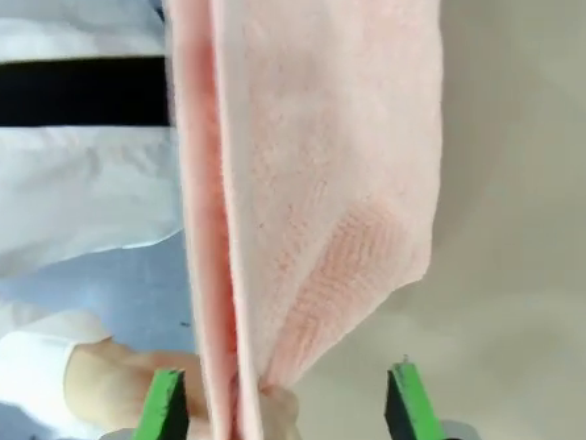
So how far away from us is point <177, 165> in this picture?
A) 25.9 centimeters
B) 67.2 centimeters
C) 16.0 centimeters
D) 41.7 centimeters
B
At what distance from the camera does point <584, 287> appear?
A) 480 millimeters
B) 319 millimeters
A
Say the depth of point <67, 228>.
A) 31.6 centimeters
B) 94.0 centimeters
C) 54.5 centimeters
C
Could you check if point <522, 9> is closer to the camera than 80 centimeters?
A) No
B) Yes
B
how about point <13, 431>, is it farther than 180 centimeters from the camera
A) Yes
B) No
A
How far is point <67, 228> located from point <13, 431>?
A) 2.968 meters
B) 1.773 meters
A
